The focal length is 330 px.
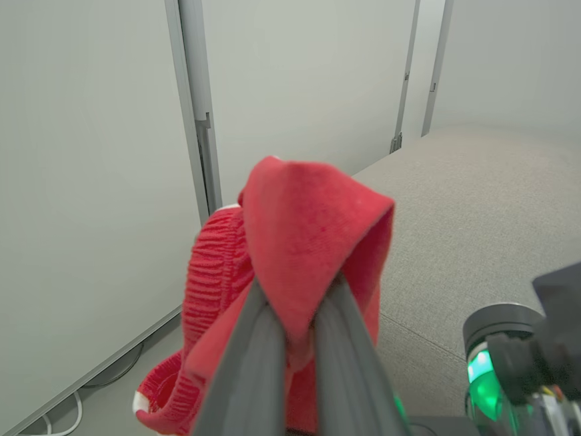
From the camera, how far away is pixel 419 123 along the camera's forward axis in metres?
1.475

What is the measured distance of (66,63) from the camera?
461mm

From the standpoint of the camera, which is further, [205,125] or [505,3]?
[505,3]

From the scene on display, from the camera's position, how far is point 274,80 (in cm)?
79.2

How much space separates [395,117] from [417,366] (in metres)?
1.290

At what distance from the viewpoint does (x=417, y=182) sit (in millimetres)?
674

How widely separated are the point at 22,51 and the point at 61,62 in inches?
1.84

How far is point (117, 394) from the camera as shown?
69.2 cm

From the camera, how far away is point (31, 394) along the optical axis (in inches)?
22.29

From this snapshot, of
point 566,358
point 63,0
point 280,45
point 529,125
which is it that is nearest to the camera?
point 566,358

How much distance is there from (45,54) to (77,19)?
6.8cm

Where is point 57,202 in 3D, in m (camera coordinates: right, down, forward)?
(-0.359, -0.024, 0.511)

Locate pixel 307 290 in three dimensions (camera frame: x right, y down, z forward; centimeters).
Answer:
(0.4, 1.6, 7.4)

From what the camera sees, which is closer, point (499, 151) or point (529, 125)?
point (499, 151)

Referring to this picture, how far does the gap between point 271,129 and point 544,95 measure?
0.993 meters

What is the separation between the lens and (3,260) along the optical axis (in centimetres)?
47.6

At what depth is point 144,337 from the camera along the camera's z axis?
2.398 feet

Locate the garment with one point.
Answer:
[307,226]
